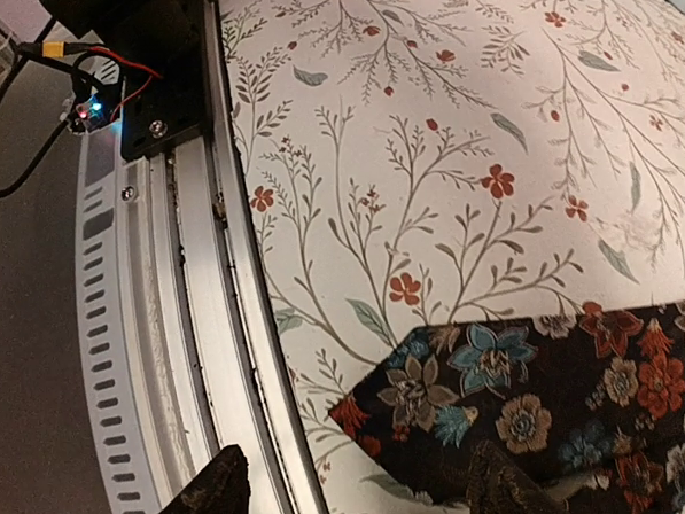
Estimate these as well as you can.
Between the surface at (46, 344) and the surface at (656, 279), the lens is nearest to the surface at (656, 279).
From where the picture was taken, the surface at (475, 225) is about 18.9 cm away.
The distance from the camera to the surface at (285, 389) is 18.0 cm.
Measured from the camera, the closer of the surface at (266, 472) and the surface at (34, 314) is the surface at (266, 472).
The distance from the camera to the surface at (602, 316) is 15.9 cm.
